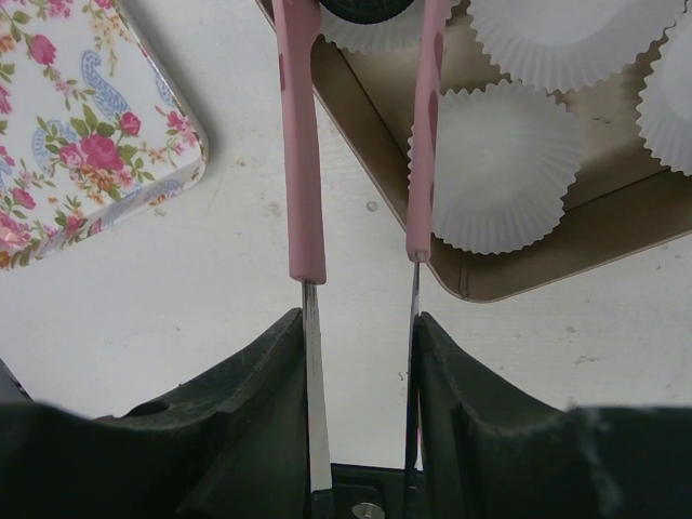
distance from camera to the floral tray at pixel <63, 141>: 11 inches
lens-to-white paper cup at pixel <355, 38> distance: 8 inches
the brown box at pixel <593, 233> observed depth: 8 inches
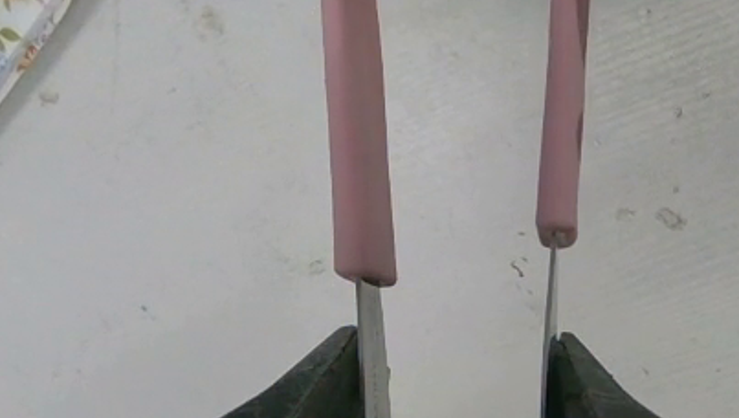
distance from camera to the point at <424, 105>: 11 inches
lens-to-point at <371, 325> distance: 6 inches
the point at <189, 385> observed depth: 15 inches
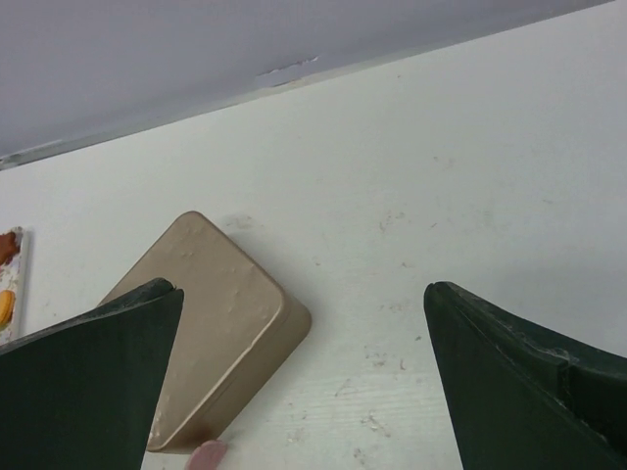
distance from camera to the point at <154, 168>: 25 inches
lens-to-point at <442, 93> distance: 20 inches
the point at <57, 250> observed depth: 25 inches
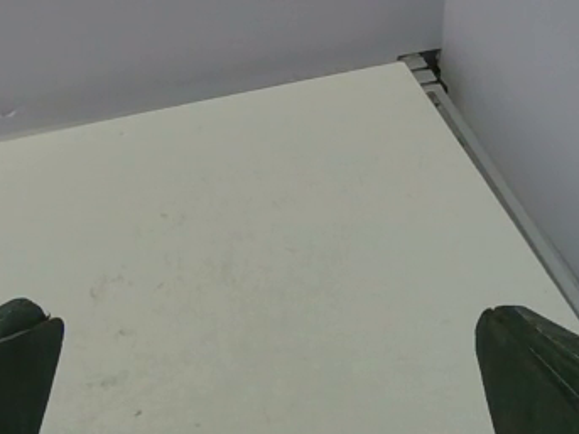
distance from camera to the white bench at pixel <243, 189>: 26 inches
lens-to-point at <247, 117> distance: 29 inches
the point at <191, 281> observed depth: 23 inches
